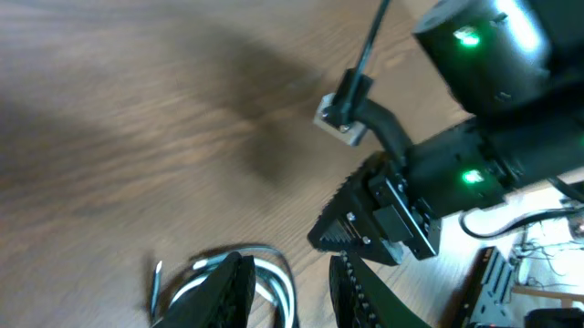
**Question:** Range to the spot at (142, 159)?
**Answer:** 30.4 cm

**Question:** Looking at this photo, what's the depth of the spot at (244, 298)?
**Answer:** 9.0 cm

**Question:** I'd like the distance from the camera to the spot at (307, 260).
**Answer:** 35.7 cm

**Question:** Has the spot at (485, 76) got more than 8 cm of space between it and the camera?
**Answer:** yes

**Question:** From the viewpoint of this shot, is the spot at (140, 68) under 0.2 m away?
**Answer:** no

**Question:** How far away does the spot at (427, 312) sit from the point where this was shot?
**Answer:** 42.4 cm

